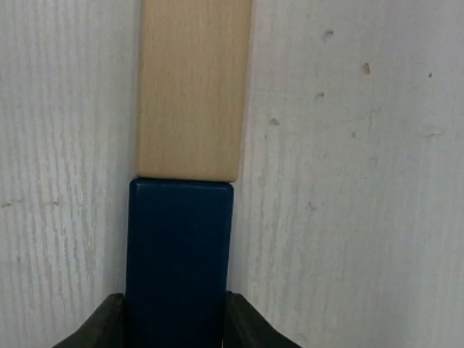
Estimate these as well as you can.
- State the distance between the gripper fingertips and the pale tan block at pixel [194, 64].
- 0.069 meters
- What's the straight-line gap from fingertip to the dark blue block at pixel [175, 289]?
- 0.014 meters
